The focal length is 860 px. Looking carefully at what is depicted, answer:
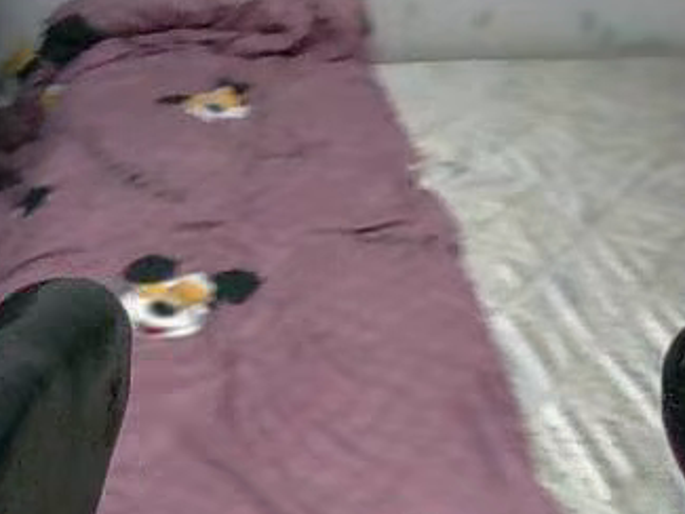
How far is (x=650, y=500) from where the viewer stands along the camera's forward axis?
22.48 inches

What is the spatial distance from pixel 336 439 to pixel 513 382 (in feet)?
0.568

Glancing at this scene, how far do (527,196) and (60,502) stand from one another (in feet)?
3.078

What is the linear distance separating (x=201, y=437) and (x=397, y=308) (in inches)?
8.54

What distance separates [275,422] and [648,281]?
41.6 cm

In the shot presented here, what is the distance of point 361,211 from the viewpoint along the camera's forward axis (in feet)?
2.902

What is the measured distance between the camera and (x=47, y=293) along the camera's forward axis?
0.306 feet

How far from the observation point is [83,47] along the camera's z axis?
4.097 feet

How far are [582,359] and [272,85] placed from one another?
2.143ft

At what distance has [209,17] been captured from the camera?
1.269 m

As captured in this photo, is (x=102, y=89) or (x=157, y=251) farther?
(x=102, y=89)

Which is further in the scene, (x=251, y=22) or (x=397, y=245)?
(x=251, y=22)

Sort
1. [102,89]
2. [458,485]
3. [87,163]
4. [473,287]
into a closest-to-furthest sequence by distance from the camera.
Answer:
[458,485] < [473,287] < [87,163] < [102,89]

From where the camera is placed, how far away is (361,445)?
580 millimetres

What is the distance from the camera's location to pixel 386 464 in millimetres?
563

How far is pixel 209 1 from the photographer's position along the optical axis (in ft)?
4.149

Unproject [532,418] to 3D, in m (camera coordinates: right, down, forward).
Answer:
(0.143, 0.122, 0.644)

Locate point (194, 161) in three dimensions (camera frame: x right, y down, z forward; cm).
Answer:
(-16.8, -10.8, 97.7)

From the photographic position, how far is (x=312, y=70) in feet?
4.093

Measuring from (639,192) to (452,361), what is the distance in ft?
1.487

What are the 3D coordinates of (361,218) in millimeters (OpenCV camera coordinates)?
(18, -39, 871)

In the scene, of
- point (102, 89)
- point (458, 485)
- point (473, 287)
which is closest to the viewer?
point (458, 485)

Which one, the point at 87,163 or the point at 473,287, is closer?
the point at 473,287
